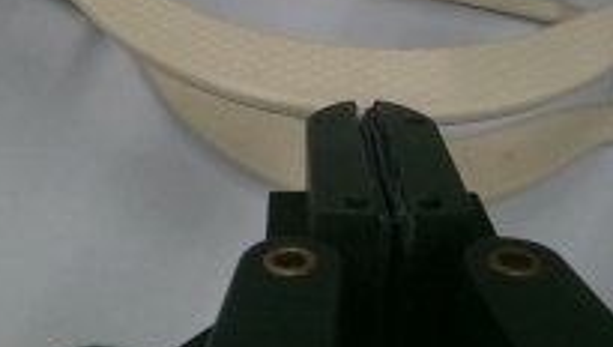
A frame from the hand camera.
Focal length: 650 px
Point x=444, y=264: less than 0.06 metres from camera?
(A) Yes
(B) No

B

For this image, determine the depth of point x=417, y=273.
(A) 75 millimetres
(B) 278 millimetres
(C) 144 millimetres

A

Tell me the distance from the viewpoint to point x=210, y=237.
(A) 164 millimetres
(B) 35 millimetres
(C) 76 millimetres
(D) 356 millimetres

A

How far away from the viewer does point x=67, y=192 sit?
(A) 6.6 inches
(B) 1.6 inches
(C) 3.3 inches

A

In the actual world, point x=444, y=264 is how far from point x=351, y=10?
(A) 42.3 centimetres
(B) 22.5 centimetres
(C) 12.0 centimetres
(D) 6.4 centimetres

C

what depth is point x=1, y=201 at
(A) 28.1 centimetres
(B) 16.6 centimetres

B

